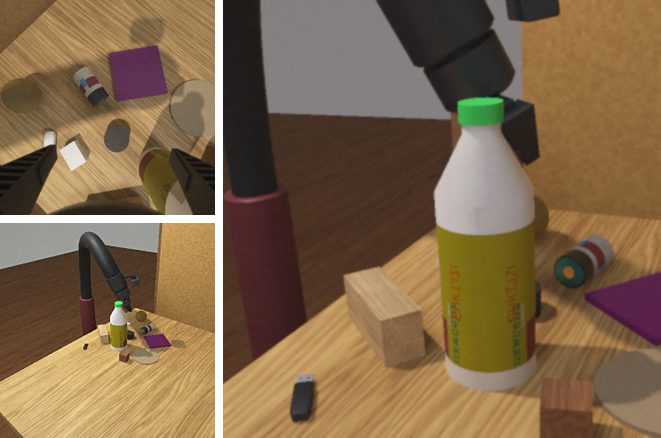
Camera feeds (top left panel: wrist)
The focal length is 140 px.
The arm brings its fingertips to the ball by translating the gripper 13.4 cm left, 1.3 cm up and 10.5 cm forward.
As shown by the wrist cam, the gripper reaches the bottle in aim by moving down.
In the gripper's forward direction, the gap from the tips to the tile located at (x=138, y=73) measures 17.5 cm.
